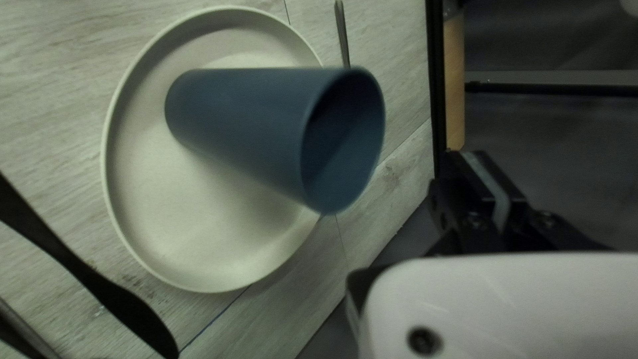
**Could you estimate how far point x=538, y=286 is from the camera?**
Estimated at 7.8 centimeters.

**What depth would a depth sensor at the camera report for point x=210, y=35?**
Its depth is about 29.4 centimeters.

**Compute the depth of point x=21, y=222 in camera coordinates.**
I'd say 22.6 centimeters.

**Point x=520, y=36 and point x=599, y=280: which one is nearer to the camera?**
point x=599, y=280

**how far away is point x=21, y=222 from point x=210, y=35**
They're about 18.9 centimeters apart.

**How much farther than point x=177, y=136 is point x=448, y=144 from the camera?**
Around 46.0 centimeters, I think.

